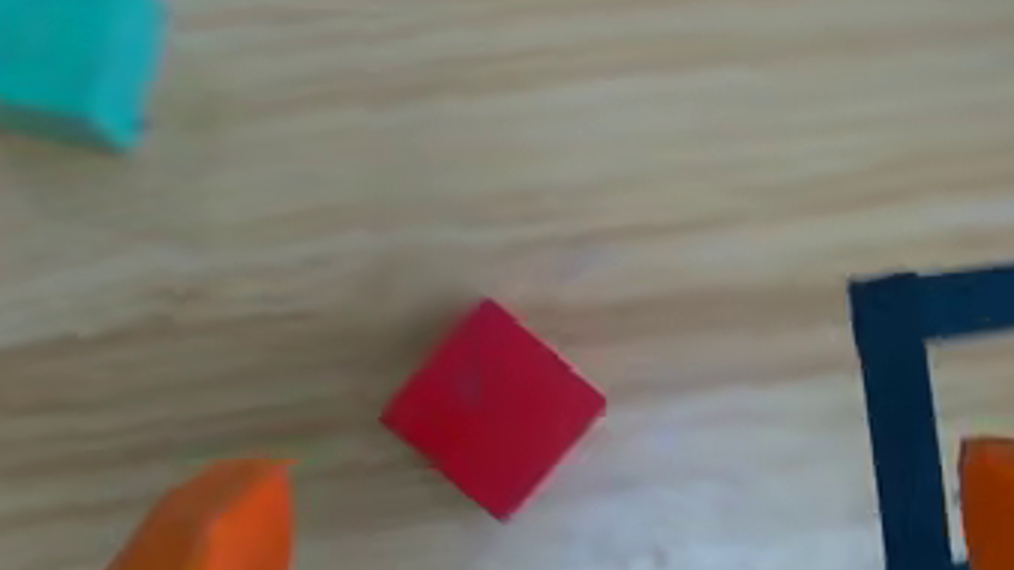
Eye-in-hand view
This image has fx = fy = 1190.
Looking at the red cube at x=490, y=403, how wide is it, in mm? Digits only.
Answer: 40
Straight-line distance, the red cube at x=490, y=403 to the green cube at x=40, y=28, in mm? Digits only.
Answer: 136
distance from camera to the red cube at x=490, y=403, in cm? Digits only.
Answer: 28.4
